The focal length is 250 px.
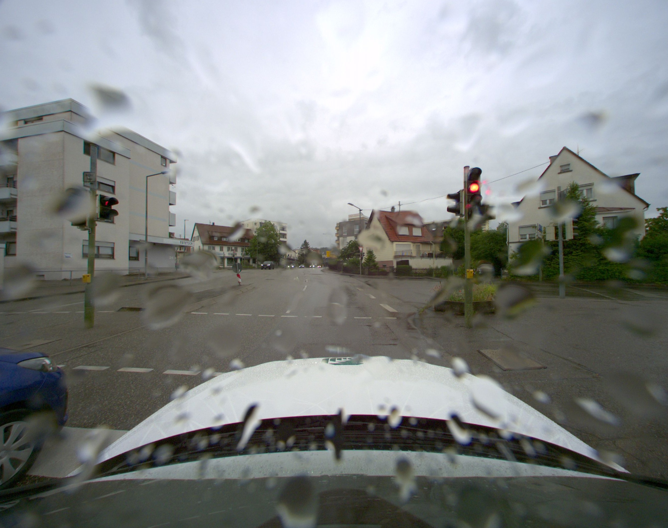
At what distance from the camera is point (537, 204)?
72.9 feet

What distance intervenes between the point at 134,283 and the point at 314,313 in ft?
52.2

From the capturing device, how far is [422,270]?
86.6 ft

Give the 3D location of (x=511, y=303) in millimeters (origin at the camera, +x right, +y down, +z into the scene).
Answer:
(5181, 1207, 7476)

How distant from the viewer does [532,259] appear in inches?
807

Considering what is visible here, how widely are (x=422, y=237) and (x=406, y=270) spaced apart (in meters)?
8.31

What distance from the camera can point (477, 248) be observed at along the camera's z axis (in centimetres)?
3018

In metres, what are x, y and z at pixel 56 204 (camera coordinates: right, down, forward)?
(-22.77, -4.65, 20.18)

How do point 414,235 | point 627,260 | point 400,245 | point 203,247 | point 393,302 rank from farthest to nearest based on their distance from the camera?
point 203,247
point 414,235
point 400,245
point 627,260
point 393,302

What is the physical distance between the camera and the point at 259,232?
238 feet

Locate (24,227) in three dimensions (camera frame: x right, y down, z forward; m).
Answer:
(-26.27, -2.88, 20.87)

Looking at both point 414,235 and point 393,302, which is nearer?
point 393,302

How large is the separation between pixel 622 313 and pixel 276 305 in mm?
9714

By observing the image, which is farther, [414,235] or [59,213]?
[414,235]

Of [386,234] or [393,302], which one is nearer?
[393,302]

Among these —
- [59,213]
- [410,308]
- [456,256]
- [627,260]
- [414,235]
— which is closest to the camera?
[410,308]

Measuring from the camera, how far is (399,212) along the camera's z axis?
3776 cm

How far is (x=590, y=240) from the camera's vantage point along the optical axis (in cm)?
1791

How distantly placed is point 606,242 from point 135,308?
87.4 feet

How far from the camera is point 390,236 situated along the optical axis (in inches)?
1288

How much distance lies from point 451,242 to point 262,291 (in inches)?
1095

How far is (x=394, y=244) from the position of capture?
107 ft

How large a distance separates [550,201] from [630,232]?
5.80 m
